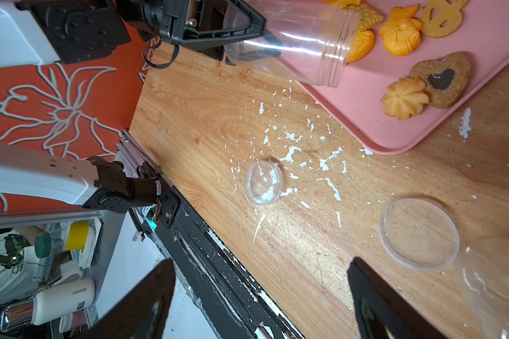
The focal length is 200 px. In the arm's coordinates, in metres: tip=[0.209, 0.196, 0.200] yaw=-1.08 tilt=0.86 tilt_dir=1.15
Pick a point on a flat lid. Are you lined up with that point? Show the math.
Flat lid: pixel (419, 235)
Spot straight below the gripper: (353, 223)
Error right in the image ≈ 0.063 m
Error up in the image ≈ -0.005 m
Image right, in the arm's axes = (cos(yaw), sin(yaw)) = (cos(-1.08), sin(-1.08)) = (0.471, -0.882)
Image up, in the arm's axes = (-sin(yaw), cos(yaw)) = (0.882, 0.471)
Move = error right × image right + error up × image up = 0.063 × (0.471, -0.882) + (-0.005) × (0.882, 0.471) = (0.025, -0.058) m
New position = tip + move = (0.209, 0.196) + (0.025, -0.058) = (0.234, 0.138) m
Length of the move = √(0.025² + (-0.058)²) = 0.063 m
Lined up (within 0.02 m)? 0.063 ≥ 0.02, so no
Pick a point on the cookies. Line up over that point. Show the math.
Cookies: pixel (400, 34)
Spot straight below the gripper: (353, 223)
Error right in the image ≈ 0.066 m
Error up in the image ≈ 0.194 m
Image right, in the arm's axes = (cos(yaw), sin(yaw)) = (cos(-1.08), sin(-1.08)) = (0.471, -0.882)
Image up, in the arm's axes = (-sin(yaw), cos(yaw)) = (0.882, 0.471)
Move = error right × image right + error up × image up = 0.066 × (0.471, -0.882) + 0.194 × (0.882, 0.471) = (0.202, 0.033) m
New position = tip + move = (0.209, 0.196) + (0.202, 0.033) = (0.411, 0.229) m
Length of the move = √(0.202² + 0.033²) = 0.205 m
Already lined up (within 0.02 m)? 0.205 ≥ 0.02, so no
